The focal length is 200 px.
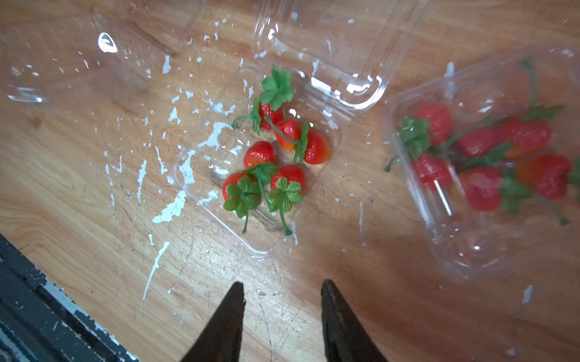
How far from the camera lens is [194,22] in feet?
0.701

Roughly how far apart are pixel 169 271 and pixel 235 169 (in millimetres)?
100

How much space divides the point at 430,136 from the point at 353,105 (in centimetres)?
5.9

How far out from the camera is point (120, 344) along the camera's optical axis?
17.4 centimetres

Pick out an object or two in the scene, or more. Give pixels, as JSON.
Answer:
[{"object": "open clear container", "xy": [217, 195]}]

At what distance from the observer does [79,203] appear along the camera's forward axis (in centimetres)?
20.5

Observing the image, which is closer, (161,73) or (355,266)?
(355,266)

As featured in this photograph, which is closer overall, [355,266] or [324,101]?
[355,266]

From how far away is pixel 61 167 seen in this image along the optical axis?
0.216 meters

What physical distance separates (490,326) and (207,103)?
26.5 cm

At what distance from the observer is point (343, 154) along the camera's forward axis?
16.4 centimetres

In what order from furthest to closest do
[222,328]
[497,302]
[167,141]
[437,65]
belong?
1. [167,141]
2. [437,65]
3. [497,302]
4. [222,328]

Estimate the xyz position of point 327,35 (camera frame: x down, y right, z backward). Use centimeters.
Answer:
(-11.9, 3.9, -18.3)

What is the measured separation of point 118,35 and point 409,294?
368mm

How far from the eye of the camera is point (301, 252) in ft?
0.517

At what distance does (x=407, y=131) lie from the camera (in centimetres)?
14.3

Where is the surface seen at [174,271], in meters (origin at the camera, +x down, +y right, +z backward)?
(0.075, -0.094, -0.175)

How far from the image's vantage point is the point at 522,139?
0.125 metres
